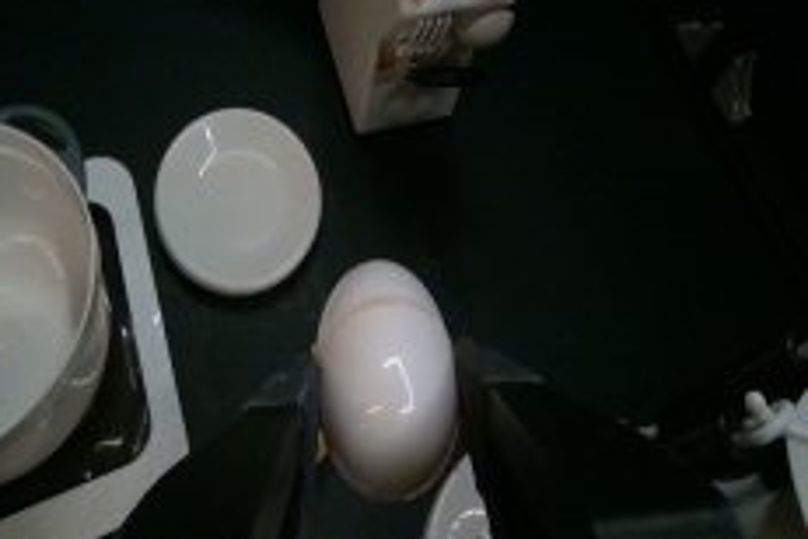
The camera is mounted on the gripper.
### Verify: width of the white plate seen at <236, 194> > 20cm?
no

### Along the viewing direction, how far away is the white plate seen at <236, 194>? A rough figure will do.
35cm

